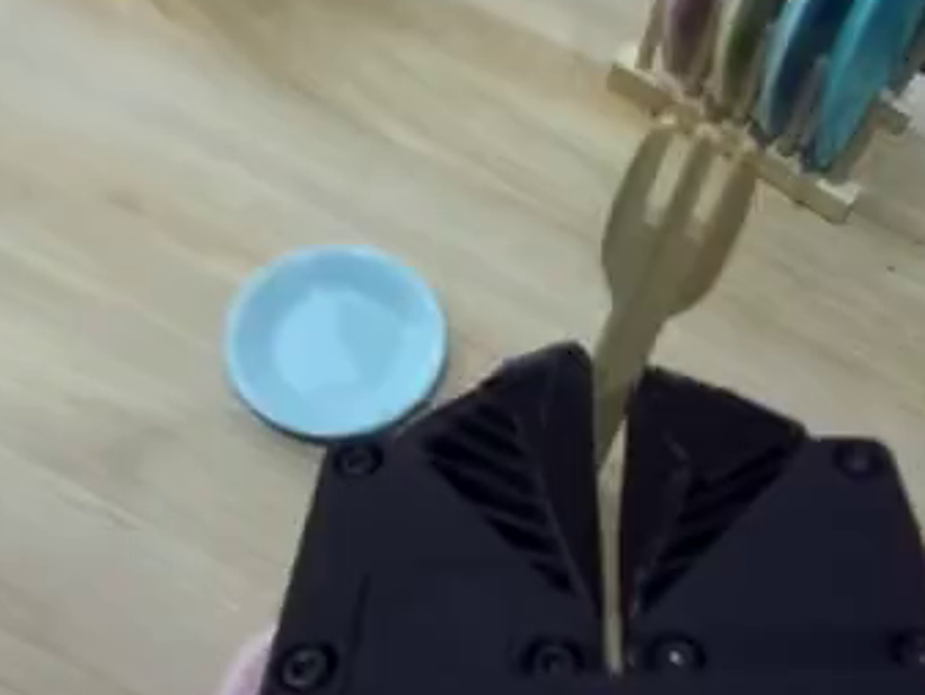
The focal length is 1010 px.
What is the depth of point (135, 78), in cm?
42.6
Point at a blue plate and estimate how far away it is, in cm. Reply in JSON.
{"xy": [336, 317], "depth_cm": 38.3}
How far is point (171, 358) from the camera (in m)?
0.367
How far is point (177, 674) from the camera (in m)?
0.317
